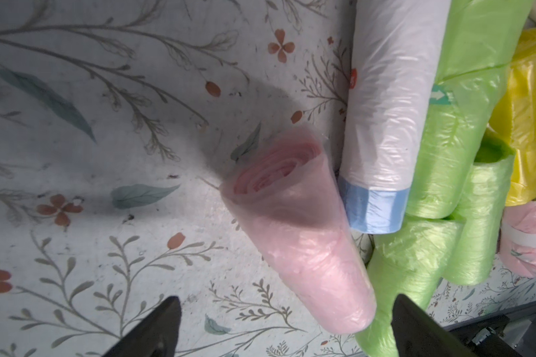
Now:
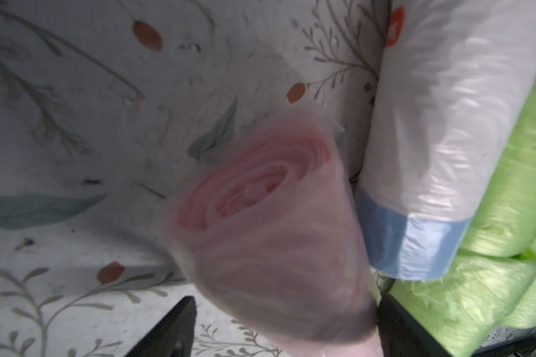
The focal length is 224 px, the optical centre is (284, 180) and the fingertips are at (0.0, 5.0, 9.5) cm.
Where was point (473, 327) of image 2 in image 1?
[426, 273]
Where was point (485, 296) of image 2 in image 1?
[430, 248]
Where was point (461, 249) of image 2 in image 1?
[409, 215]
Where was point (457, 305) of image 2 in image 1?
[413, 258]
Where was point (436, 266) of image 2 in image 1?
[391, 223]
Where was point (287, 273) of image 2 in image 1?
[299, 221]
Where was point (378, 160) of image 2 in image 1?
[349, 157]
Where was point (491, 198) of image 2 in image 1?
[423, 178]
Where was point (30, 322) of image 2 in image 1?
[122, 277]
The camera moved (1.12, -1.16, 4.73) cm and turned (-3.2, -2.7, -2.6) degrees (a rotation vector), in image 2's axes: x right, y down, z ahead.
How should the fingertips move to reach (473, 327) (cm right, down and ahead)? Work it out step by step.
In image 1: (426, 273)
Lens distortion: small
With the camera's turn undone = (426, 273) rotated by (3.2, 2.7, 2.6) degrees = (434, 268)
Parallax in y = 268 - 327 = -59 px
Pixels from centre = 268 - 180 = 88 px
Depth = (focal length * move down - pixels from centre * move ahead) / parallax = (224 * (-1.16) - 88 * 4.73) / (-59) = (-259.84 - 416.24) / (-59) = -676.08 / (-59) = 11.5 cm
Right of the camera ~ 9.8 cm
Down from the camera ~ 7.1 cm
From the fingertips = (right, down, depth) - fingertips = (9.8, 7.1, 11.5) - (0.0, 5.0, 9.5) = (9.8, 2.1, 2.0) cm
Would the fingertips close on that exact spot? no
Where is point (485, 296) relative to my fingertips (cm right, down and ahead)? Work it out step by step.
In image 1: (430, 248)
Lens distortion: small
With the camera's turn undone = (430, 248) rotated by (3.2, 2.7, 2.6) degrees = (440, 243)
Parallax in y = 243 - 296 = -53 px
Pixels from centre = 243 - 180 = 63 px
Depth = (focal length * move down - pixels from centre * move ahead) / parallax = (224 * (-1.16) - 63 * 4.73) / (-53) = (-259.84 - 297.99) / (-53) = -557.83 / (-53) = 10.5 cm
Right of the camera ~ 9.5 cm
Down from the camera ~ 5.1 cm
From the fingertips = (right, down, depth) - fingertips = (9.5, 5.1, 10.5) - (0.0, 5.0, 9.5) = (9.5, 0.1, 1.0) cm
Would the fingertips close on that exact spot? no
